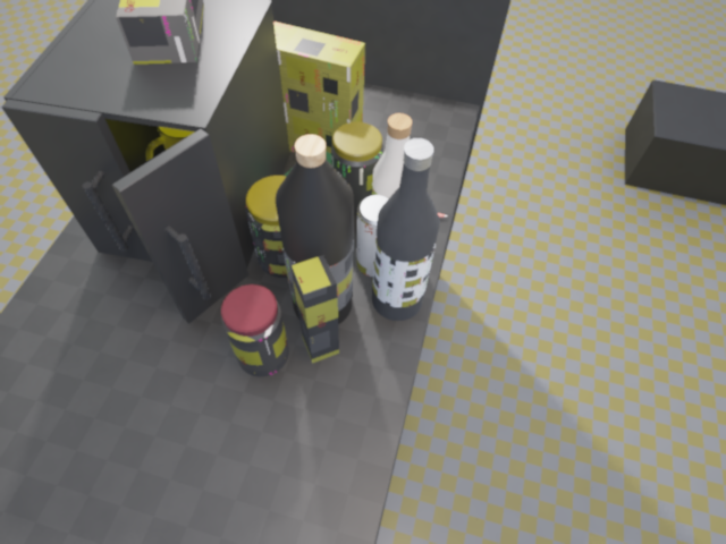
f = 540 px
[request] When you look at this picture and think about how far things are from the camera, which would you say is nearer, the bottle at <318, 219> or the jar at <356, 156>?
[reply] The bottle
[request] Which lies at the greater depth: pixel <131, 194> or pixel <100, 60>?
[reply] Pixel <100, 60>
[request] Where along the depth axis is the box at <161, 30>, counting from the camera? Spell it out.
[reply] Six hundred thirteen millimetres
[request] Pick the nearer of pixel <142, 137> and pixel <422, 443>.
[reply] Pixel <142, 137>
